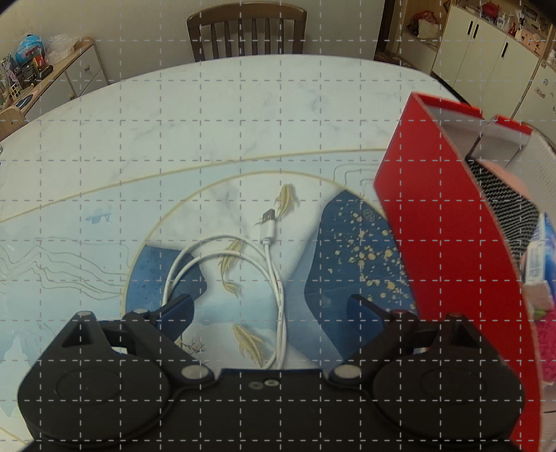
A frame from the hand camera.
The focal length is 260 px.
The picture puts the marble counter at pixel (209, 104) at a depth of 29.9 centimetres.
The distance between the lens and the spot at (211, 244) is 20.1 centimetres.
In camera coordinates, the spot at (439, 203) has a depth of 13.6 centimetres.
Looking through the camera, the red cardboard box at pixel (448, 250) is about 13.2 centimetres away.
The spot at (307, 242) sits 20.4 centimetres from the camera.
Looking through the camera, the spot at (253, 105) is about 29.6 centimetres away.
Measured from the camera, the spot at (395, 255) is 19.9 centimetres away.
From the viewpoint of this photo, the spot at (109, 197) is 22.5 centimetres away.
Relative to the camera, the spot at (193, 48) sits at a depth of 72.7 centimetres.
